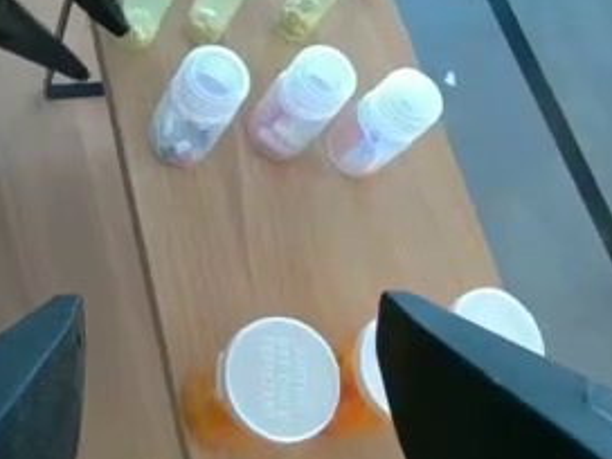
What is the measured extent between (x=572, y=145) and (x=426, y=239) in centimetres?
178.5

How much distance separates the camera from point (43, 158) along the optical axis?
0.483 m

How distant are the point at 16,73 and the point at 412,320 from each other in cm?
47.2

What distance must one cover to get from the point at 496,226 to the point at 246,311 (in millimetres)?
1568

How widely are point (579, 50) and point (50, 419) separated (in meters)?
2.364

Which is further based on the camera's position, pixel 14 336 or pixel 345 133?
pixel 345 133

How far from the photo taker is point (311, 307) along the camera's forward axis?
367 millimetres

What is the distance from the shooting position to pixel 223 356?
27.4 centimetres

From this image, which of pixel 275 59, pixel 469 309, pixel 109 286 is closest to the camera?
pixel 469 309

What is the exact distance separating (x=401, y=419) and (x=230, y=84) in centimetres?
23.9

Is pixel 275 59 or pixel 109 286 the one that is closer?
pixel 275 59

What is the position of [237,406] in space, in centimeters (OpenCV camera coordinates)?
(-2.5, 6.3, 26.3)

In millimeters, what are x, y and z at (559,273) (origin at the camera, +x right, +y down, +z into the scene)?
(587, 101, 1871)

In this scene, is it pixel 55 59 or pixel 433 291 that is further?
pixel 433 291

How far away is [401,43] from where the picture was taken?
46.0 centimetres

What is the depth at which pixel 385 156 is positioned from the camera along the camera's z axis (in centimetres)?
38.6

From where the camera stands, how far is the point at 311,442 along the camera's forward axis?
0.343 meters

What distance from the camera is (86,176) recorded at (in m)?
0.493

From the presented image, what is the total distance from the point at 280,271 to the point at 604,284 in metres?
1.717

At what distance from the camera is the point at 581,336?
1.828m

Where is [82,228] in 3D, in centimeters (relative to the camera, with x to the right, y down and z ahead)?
(-15.2, 0.0, 47.8)

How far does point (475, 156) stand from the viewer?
1902 mm

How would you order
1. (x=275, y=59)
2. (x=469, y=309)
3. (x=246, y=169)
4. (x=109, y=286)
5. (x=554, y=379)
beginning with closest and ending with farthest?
(x=554, y=379)
(x=469, y=309)
(x=246, y=169)
(x=275, y=59)
(x=109, y=286)
